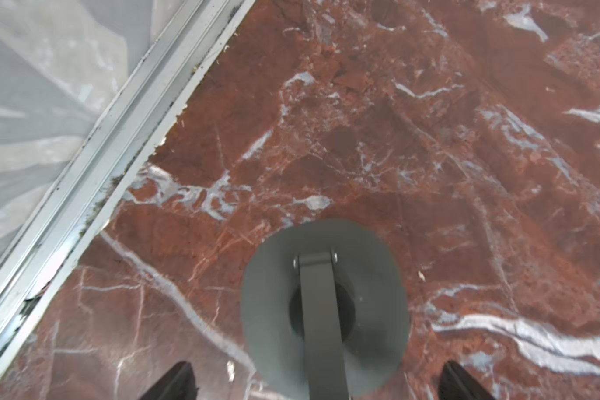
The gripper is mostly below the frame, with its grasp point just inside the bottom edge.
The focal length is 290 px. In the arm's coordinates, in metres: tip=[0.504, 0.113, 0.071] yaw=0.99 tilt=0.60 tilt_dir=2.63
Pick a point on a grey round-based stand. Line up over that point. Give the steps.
Grey round-based stand: pixel (323, 310)
Going straight down, the gripper lands at: (317, 354)
Offset right in the picture ≈ 0.003 m
Offset up in the picture ≈ 0.016 m
Picture right, in the arm's axes = (cos(yaw), sin(yaw)) = (cos(0.99), sin(0.99)) = (0.549, 0.836)
Picture up, in the arm's axes = (-sin(yaw), cos(yaw)) = (-0.836, 0.549)
Move = offset right * picture right + offset up * picture up = 0.003 * (0.549, 0.836) + 0.016 * (-0.836, 0.549) = (-0.012, 0.011) m
New position = tip + move = (0.504, 0.113) + (-0.012, 0.011) = (0.492, 0.124) m
Length of the move = sqrt((-0.012)^2 + 0.011^2) = 0.016 m
Already lined up (within 0.02 m)? 0.016 < 0.02, so yes
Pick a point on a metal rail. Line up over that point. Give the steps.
Metal rail: pixel (49, 205)
Going straight down, the gripper lands at: (317, 354)
Offset right in the picture ≈ -0.194 m
Offset up in the picture ≈ 0.071 m
Picture right, in the arm's axes = (cos(yaw), sin(yaw)) = (cos(0.99), sin(0.99)) = (0.549, 0.836)
Picture up, in the arm's axes = (-sin(yaw), cos(yaw)) = (-0.836, 0.549)
Move = offset right * picture right + offset up * picture up = -0.194 * (0.549, 0.836) + 0.071 * (-0.836, 0.549) = (-0.166, -0.123) m
New position = tip + move = (0.504, 0.113) + (-0.166, -0.123) = (0.338, -0.010) m
Length of the move = sqrt((-0.166)^2 + (-0.123)^2) = 0.207 m
Already lined up (within 0.02 m)? 0.207 >= 0.02, so no
